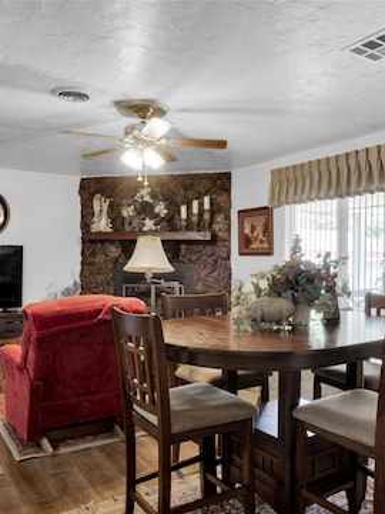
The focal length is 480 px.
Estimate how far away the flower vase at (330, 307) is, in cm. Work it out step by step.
Opposite edges: (326, 293), (332, 326)
Actual size ≈ 18.3 cm
Size in pixels = √((332 - 326)² + (326 - 293)²) = 34 px
Distance = focal length × actual size / size in pixels = 480 × 18.3 / 34 = 258.4 cm
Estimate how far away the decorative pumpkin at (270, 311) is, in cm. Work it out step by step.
Opposite edges: (246, 309), (294, 310)
Actual size ≈ 24.0 cm
Size in pixels = √((294 - 246)² + (310 - 309)²) = 48 px
Distance = focal length × actual size / size in pixels = 480 × 24.0 / 48 = 240.0 cm
